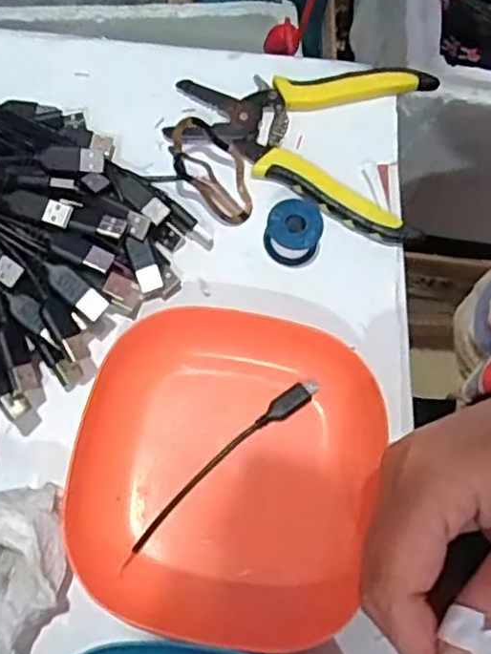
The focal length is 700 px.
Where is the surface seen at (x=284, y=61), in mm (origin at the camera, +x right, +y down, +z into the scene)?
(25, -172, 435)

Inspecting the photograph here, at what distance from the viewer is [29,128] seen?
39.2cm

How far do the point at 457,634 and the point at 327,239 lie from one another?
21.4 cm

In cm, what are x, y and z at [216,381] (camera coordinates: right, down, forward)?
(-1.5, 2.6, 36.4)

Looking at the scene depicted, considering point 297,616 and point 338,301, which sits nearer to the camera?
point 297,616

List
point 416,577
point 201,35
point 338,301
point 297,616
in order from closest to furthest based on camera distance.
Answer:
1. point 416,577
2. point 297,616
3. point 338,301
4. point 201,35

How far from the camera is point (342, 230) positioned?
402 millimetres

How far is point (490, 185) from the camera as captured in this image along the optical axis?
1.857ft

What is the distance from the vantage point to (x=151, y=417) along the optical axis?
1.182 ft

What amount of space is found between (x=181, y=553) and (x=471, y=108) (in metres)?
0.34

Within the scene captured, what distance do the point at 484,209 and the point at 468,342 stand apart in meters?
0.30

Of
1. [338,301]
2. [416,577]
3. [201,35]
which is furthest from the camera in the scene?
[201,35]

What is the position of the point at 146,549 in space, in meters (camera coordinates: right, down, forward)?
(-0.045, 0.098, 0.341)

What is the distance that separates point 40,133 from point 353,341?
0.697 feet

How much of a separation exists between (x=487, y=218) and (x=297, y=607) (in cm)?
40.4

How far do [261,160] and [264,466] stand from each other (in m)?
0.17

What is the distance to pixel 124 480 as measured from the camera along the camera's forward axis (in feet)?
1.16

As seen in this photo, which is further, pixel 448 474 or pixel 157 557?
pixel 157 557

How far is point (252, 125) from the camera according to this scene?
16.15 inches

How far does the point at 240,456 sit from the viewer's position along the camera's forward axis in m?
0.36

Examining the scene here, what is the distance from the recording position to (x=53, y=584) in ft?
1.02

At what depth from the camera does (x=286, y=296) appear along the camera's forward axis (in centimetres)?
39.0

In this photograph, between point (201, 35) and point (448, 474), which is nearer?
point (448, 474)
